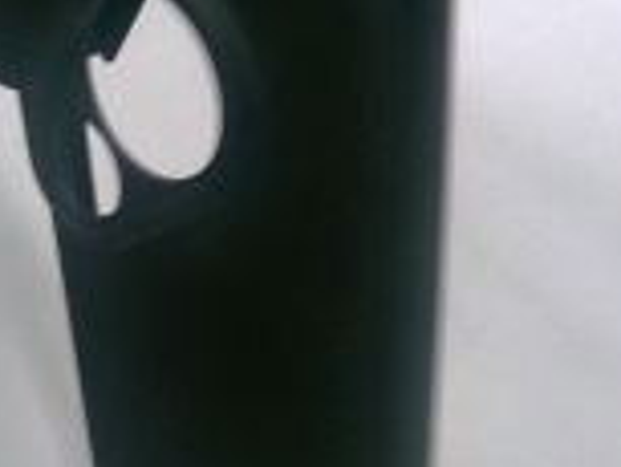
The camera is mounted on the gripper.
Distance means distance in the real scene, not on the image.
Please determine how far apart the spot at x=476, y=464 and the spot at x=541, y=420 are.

22 mm

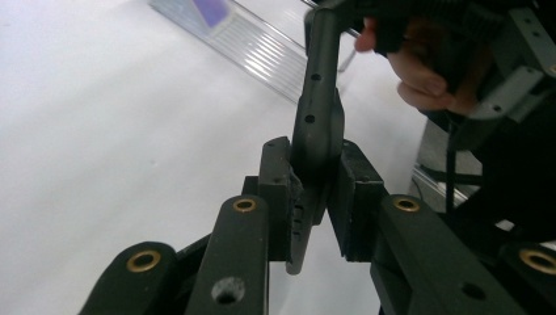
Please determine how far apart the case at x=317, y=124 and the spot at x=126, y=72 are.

275 mm

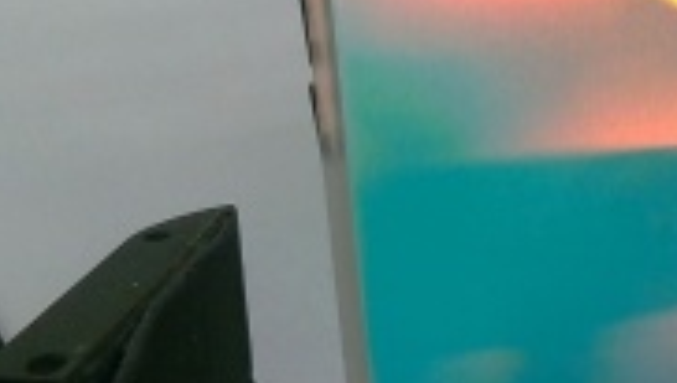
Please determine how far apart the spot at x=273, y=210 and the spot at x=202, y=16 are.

99 mm

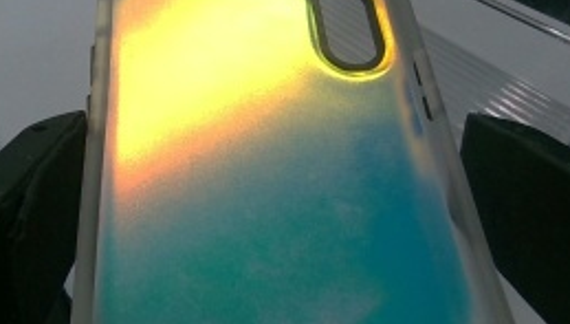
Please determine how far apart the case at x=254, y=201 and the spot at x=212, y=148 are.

13 mm

